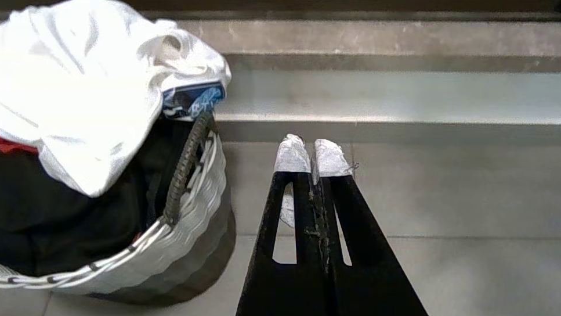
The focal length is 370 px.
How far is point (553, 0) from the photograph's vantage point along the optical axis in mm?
668

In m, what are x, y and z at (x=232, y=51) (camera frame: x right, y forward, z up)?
(-0.087, 0.684, 0.192)

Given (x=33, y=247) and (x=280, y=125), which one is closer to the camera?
(x=33, y=247)

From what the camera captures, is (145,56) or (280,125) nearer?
(145,56)

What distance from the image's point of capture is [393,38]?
2.262ft

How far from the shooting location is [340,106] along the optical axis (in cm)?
82.3

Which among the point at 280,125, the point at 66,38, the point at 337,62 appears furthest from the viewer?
the point at 280,125

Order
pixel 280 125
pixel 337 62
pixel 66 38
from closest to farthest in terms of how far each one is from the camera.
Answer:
pixel 66 38
pixel 337 62
pixel 280 125

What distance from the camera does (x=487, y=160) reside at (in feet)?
2.825

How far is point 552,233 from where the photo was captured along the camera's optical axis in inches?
30.07

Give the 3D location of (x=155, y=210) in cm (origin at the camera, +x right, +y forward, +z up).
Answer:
(-14.9, 45.1, -6.3)

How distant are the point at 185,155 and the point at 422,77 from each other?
554 millimetres

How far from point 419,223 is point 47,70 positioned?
0.701 meters

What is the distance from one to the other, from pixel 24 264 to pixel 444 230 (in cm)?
72.3

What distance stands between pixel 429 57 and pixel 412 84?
108 millimetres

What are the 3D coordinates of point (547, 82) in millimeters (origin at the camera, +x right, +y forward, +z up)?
(536, 759, 151)

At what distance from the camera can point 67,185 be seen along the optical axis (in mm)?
477

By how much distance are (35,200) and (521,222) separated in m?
0.866

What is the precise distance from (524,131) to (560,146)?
0.370 ft

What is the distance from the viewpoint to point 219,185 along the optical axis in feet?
1.709

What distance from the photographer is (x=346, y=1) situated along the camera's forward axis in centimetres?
68.4

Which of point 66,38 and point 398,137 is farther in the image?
point 398,137

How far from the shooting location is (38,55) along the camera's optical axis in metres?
0.436
